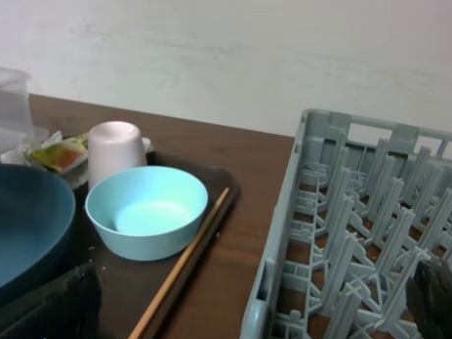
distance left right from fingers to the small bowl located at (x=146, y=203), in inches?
4.8 to the left
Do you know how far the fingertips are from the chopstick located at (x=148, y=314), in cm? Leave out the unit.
19.4
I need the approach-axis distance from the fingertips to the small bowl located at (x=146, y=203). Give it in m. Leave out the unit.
0.251
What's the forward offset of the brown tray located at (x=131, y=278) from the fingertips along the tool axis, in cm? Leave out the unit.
14.8
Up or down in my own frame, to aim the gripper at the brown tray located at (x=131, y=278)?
down
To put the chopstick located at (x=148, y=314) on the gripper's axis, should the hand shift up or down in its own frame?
down
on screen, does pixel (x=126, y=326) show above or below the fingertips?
below
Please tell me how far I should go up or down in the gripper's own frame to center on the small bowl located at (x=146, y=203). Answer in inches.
4.5 down
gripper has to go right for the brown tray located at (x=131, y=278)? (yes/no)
no
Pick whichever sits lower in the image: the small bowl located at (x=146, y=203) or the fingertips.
the fingertips
